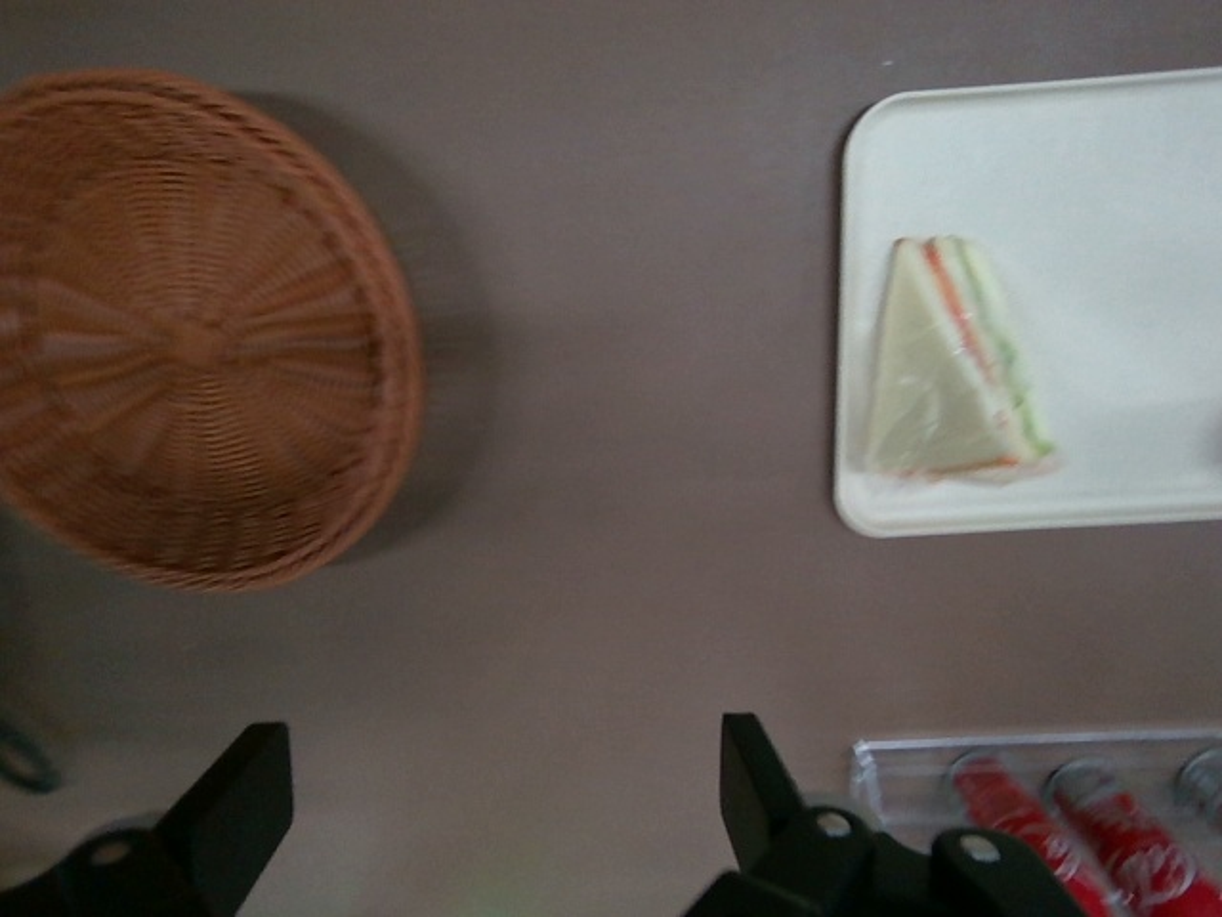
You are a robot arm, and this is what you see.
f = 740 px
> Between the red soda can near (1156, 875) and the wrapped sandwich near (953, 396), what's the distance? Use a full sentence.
The vector from the red soda can near (1156, 875) to the wrapped sandwich near (953, 396) has a length of 0.323 meters.
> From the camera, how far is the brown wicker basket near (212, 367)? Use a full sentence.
The camera sees the brown wicker basket near (212, 367) at a depth of 0.457 meters.
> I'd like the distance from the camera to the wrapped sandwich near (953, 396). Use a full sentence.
The picture puts the wrapped sandwich near (953, 396) at a depth of 0.457 meters.
